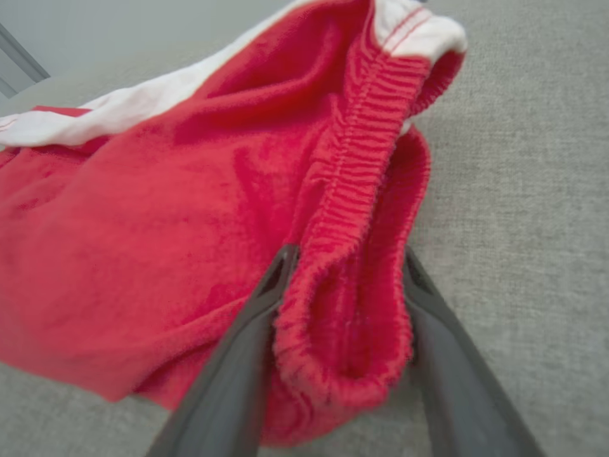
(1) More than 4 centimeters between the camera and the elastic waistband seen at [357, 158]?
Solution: yes
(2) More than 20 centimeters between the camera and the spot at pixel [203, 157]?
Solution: no
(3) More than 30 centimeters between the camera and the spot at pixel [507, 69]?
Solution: no
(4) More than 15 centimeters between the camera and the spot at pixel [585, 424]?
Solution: no
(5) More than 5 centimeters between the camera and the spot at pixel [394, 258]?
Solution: yes
